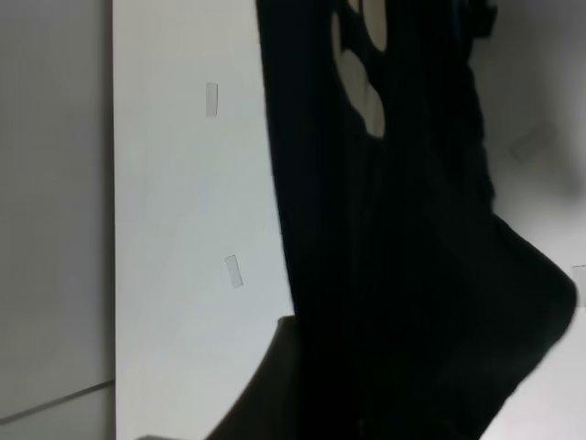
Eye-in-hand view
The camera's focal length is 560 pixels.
The surface at (x=61, y=379) and the surface at (x=551, y=243): which one is nearer to the camera? Return JSON.
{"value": "surface at (x=551, y=243)"}
Estimate the camera's range to the surface at (x=66, y=206). Give it in cm. Roughly is fine. Return JSON.
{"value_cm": 60}
How much distance separates the camera from the surface at (x=212, y=327) in cm? Roughly is fine. Return JSON.
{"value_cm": 53}
How far is the surface at (x=258, y=119) from me, looking through this camera in cm? Roughly is fine. Return JSON.
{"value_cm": 51}
distance from the surface at (x=551, y=243) to the surface at (x=61, y=379) in cm? Roughly is fine. Return JSON.
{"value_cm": 51}
The surface at (x=103, y=157): more than 30 centimeters from the lens or not? Return JSON.
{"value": true}
Could you work out the distance between the surface at (x=103, y=157) and the surface at (x=66, y=206) in cm? Roughly is fine. Return JSON.
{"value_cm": 7}
